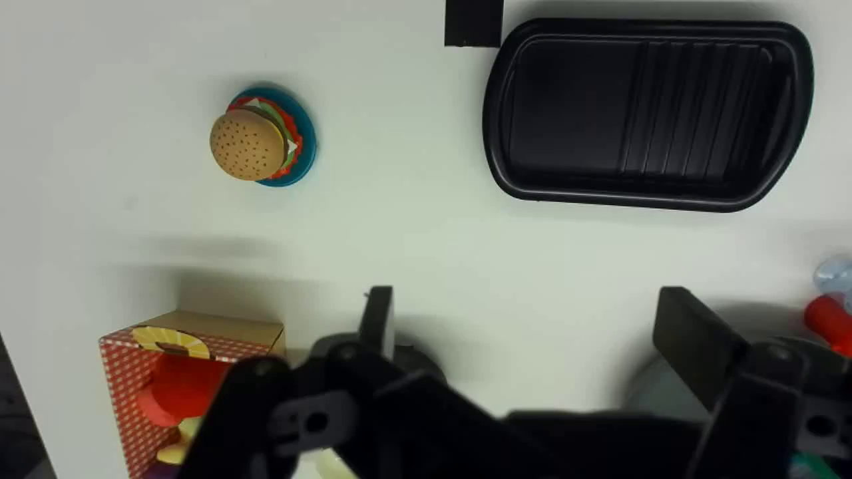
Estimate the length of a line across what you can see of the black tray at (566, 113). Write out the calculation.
True size ≈ 26.2 cm
Opposite edges: (482, 112), (809, 118)
Apparent size = √((809 - 482)² + (118 - 112)²) = 327 px
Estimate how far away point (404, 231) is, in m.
0.520
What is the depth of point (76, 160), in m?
0.549
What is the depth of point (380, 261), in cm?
53.8
